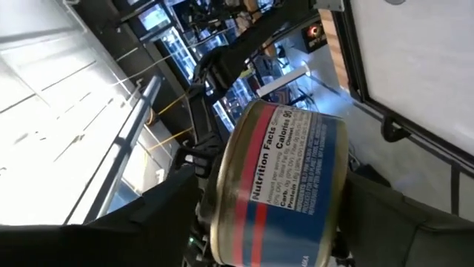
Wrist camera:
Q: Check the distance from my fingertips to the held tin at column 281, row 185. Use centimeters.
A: 2.1 cm
